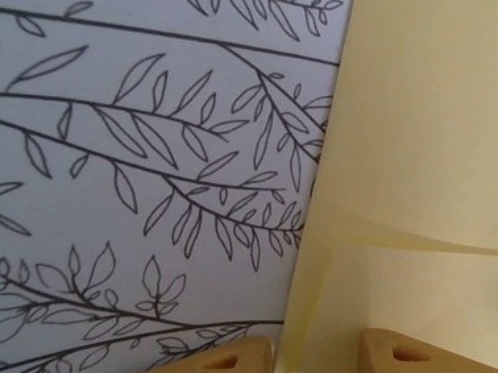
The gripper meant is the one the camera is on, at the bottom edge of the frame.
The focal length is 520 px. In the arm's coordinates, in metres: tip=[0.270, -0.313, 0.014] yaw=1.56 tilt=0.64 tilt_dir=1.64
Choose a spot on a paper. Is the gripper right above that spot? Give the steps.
Paper: at (496, 311)
Where the gripper would land: (302, 345)
Gap right in the picture ≈ 0.044 m
Gap up in the picture ≈ -0.008 m, ignoring height (the point only appears above the landing spot because of the viewpoint)
Picture right, in the arm's axes = (cos(yaw), sin(yaw)) = (cos(1.56), sin(1.56)) = (0.011, 1.000)
Picture up, in the arm's axes = (-sin(yaw), cos(yaw)) = (-1.000, 0.011)
Move = gap right × picture right + gap up × picture up = 0.044 × (0.011, 1.000) + (-0.008) × (-1.000, 0.011) = (0.008, 0.044) m
New position = tip + move = (0.270, -0.313) + (0.008, 0.044) = (0.278, -0.269) m
Distance to move = √(0.008² + 0.044²) = 0.045 m
Lined up (within 0.02 m)? 0.045 ≥ 0.02, so no
